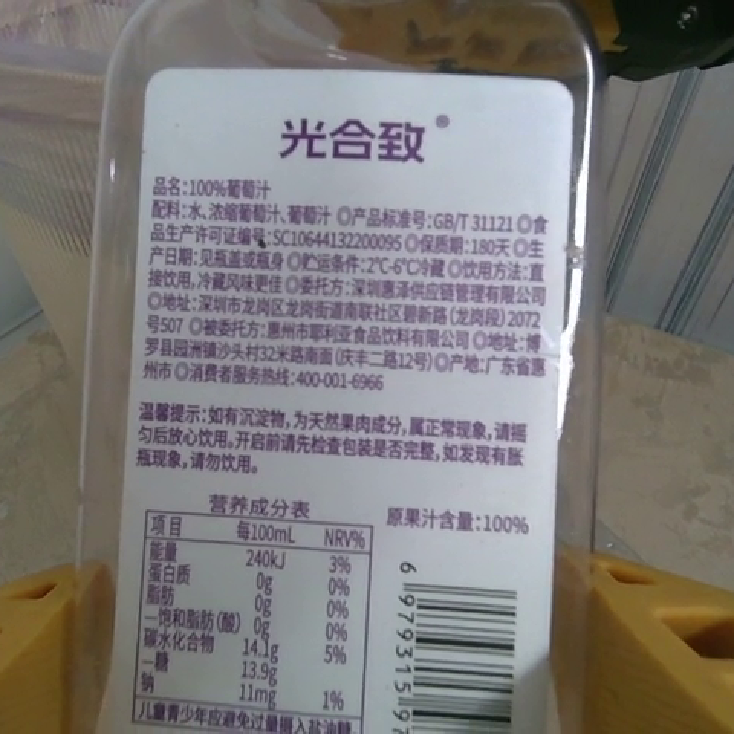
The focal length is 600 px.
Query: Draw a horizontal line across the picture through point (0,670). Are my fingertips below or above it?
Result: above
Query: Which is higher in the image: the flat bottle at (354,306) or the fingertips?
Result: the flat bottle at (354,306)
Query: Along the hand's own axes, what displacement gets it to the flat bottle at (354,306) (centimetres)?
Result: 0.4 centimeters right / 4.3 centimeters up / 0.7 centimeters forward
